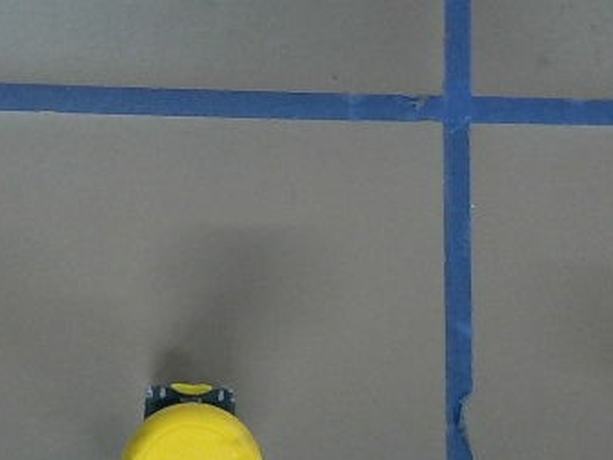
| real distance pixel (442, 97) to pixel (200, 368) | 5.3 in |
| distance from camera to pixel (177, 233) | 11.9 in |
| camera depth of pixel (350, 408) | 12.0 in |
| pixel (179, 437) distance from pixel (133, 351) | 2.9 in |
| distance from pixel (177, 233) to pixel (350, 408) | 3.5 in |
| depth reading for pixel (200, 368) | 11.8 in |
